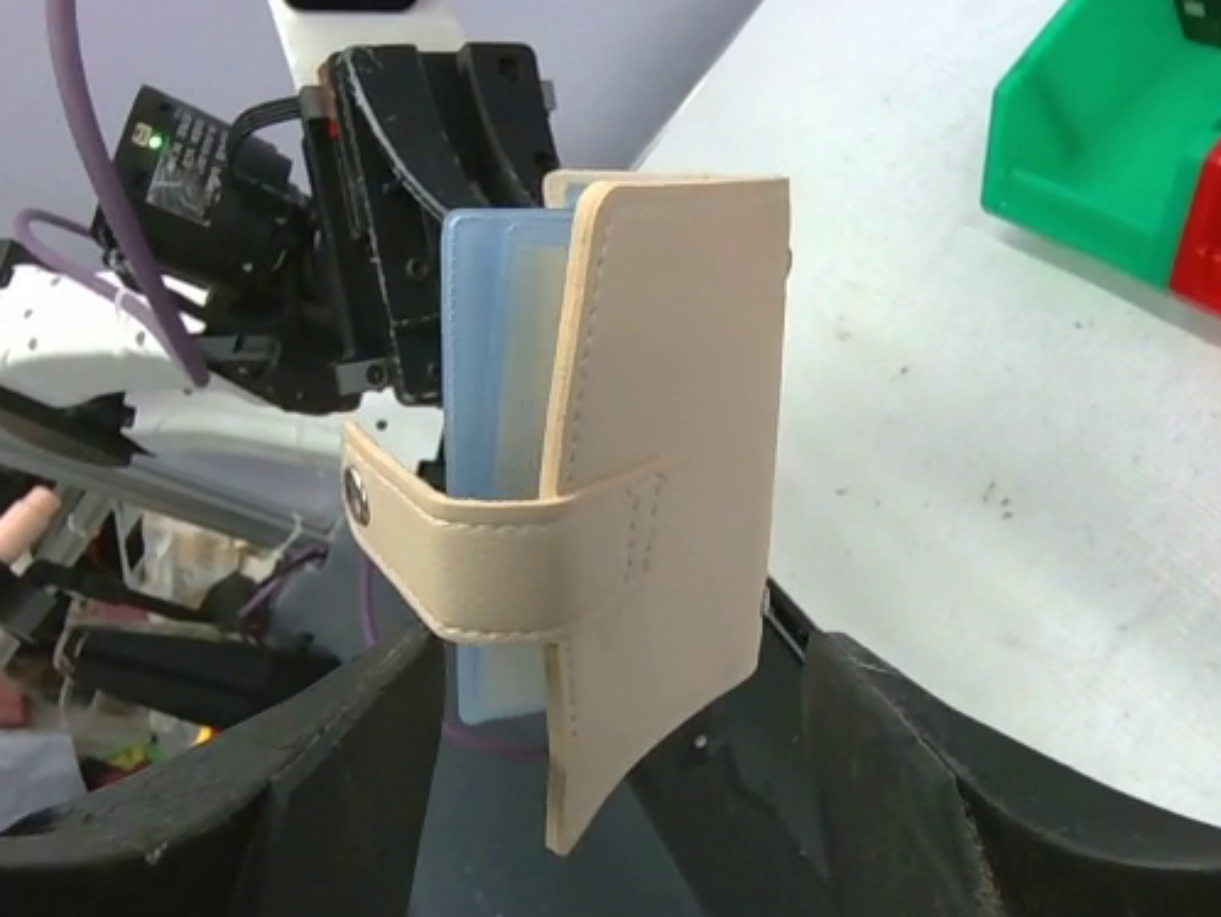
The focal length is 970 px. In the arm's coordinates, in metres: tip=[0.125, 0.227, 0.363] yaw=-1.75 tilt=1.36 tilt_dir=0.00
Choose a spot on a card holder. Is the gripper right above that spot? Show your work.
Card holder: pixel (631, 567)
Going straight down, the gripper lands at: (1173, 848)
Error right in the picture ≈ -0.003 m
Error up in the picture ≈ 0.016 m
Picture right, in the arm's axes = (cos(yaw), sin(yaw)) = (cos(-1.75), sin(-1.75)) = (-0.178, -0.984)
Picture up, in the arm's axes = (-sin(yaw), cos(yaw)) = (0.984, -0.178)
Move = error right × picture right + error up × picture up = -0.003 × (-0.178, -0.984) + 0.016 × (0.984, -0.178) = (0.016, 0.000) m
New position = tip + move = (0.125, 0.227) + (0.016, 0.000) = (0.141, 0.227) m
Distance to move = √(0.016² + 0.000²) = 0.016 m
Lined up (within 0.02 m)? 0.016 < 0.02, so yes
